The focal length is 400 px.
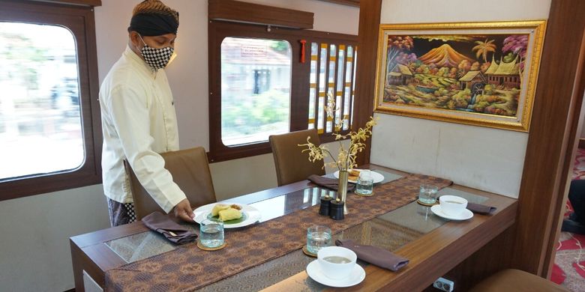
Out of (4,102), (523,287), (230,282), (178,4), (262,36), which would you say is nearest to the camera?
(230,282)

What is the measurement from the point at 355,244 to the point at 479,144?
3.95ft

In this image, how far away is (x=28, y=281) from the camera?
8.19 ft

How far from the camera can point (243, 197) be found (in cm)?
202

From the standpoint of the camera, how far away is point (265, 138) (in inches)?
149

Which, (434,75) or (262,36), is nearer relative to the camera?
(434,75)

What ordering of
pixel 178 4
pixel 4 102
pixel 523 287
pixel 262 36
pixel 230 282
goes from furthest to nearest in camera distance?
pixel 262 36 → pixel 178 4 → pixel 4 102 → pixel 523 287 → pixel 230 282

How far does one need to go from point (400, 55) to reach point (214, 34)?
143 cm

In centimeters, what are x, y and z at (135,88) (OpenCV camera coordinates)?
(-73, -27, 187)

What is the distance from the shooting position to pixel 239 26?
128 inches

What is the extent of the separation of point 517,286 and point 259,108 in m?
2.46

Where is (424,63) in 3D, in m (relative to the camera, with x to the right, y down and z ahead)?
(0.79, -0.49, 2.40)

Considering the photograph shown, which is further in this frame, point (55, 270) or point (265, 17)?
point (265, 17)

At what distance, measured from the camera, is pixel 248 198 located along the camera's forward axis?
1991 mm

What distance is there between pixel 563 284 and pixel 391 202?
1937mm

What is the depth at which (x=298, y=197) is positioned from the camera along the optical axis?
2.05 metres

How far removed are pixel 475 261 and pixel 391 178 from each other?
0.68 meters

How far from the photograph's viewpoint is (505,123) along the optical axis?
7.07 feet

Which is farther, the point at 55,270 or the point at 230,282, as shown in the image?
the point at 55,270

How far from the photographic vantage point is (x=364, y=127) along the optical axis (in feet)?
9.05

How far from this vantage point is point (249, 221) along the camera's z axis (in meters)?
1.65

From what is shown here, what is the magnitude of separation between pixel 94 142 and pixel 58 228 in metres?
0.58

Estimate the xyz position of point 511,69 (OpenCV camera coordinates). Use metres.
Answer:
(1.14, -0.40, 2.10)
